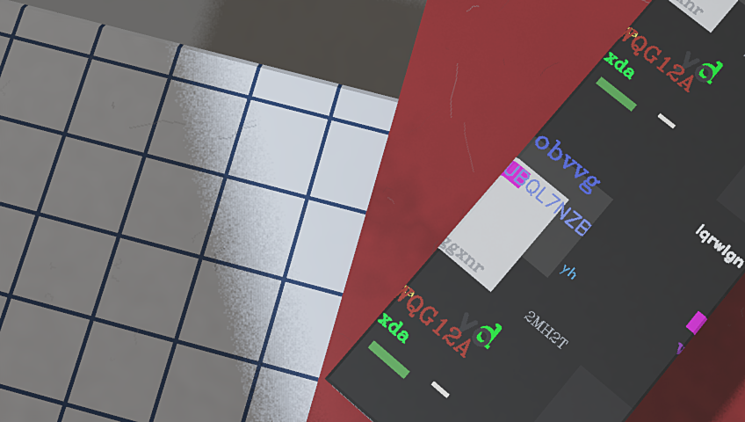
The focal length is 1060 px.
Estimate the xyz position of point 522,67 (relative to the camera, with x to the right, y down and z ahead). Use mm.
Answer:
(55, -52, 387)

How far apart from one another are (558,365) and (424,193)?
0.12m

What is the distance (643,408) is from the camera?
362mm

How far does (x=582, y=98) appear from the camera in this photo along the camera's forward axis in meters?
0.28

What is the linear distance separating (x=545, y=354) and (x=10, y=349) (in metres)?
0.20

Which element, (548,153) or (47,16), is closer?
(548,153)

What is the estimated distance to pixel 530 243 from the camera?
27.4cm

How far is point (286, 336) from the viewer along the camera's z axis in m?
0.37

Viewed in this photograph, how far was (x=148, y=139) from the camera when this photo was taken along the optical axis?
385mm

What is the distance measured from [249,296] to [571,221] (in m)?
0.14

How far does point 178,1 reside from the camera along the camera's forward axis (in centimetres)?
132.0

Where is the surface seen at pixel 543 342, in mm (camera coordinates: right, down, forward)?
(43, 33, 269)

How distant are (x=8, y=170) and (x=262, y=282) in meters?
0.10

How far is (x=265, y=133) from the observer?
1.262 ft

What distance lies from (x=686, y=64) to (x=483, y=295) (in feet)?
0.27

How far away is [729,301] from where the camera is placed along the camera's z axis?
0.37m

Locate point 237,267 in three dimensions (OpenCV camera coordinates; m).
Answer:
(-0.048, 0.020, 0.375)

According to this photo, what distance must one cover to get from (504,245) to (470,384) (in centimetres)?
3.7

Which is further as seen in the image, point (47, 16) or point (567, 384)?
point (47, 16)

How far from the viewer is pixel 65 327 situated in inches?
14.61
